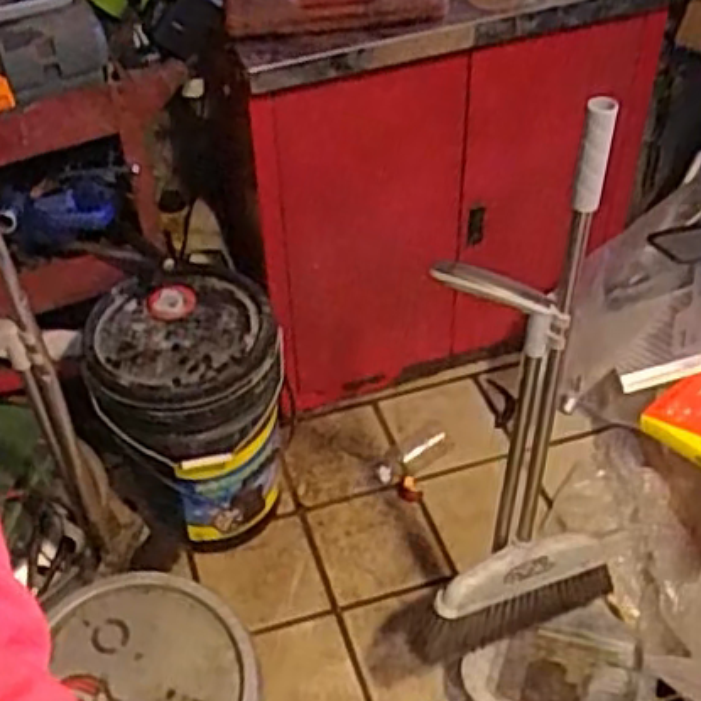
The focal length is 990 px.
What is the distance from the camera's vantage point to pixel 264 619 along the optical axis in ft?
5.62

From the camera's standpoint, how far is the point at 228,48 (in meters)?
1.51

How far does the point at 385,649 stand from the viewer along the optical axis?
1.65 metres

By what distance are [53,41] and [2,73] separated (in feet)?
0.29

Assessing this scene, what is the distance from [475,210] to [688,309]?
0.40 meters

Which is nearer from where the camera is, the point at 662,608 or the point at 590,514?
the point at 662,608

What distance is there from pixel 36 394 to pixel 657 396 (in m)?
1.08

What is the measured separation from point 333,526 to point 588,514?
45.3 centimetres

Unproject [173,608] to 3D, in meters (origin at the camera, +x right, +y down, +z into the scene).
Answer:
(-0.231, 0.335, 1.276)

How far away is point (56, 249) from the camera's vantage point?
1.66 meters

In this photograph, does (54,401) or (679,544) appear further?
(679,544)

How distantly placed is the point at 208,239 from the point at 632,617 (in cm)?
99.7

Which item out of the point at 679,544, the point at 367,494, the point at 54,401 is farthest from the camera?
the point at 367,494

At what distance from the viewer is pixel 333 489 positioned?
1.90 metres

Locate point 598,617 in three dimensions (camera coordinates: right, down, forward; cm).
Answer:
(39.4, 42.6, 164.5)

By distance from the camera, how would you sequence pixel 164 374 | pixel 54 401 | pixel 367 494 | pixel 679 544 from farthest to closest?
pixel 367 494 → pixel 679 544 → pixel 164 374 → pixel 54 401

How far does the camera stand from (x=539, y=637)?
1.63 metres

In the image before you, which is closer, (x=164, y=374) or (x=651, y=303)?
(x=164, y=374)

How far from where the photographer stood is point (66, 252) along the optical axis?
166.4 centimetres

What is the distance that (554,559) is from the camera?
1.39 m

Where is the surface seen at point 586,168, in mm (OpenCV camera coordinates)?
(212, -165, 910)

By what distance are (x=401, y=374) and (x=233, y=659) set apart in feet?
3.05

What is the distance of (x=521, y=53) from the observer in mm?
1573
